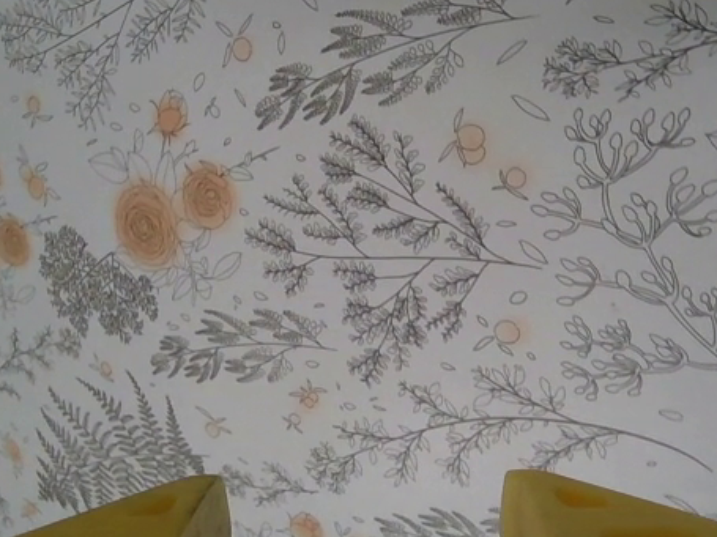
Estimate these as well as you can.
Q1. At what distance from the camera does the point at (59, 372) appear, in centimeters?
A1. Roughly 34.9 centimeters from the viewpoint.

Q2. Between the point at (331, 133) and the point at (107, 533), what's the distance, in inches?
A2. My estimate is 7.1 inches.

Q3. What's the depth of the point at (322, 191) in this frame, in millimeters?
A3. I'd estimate 240 millimeters.

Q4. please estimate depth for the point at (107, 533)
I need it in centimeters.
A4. It's about 7.2 centimeters away.

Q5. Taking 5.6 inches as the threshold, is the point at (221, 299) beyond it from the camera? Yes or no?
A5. yes

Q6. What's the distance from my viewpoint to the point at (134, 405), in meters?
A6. I'd estimate 0.325 meters.

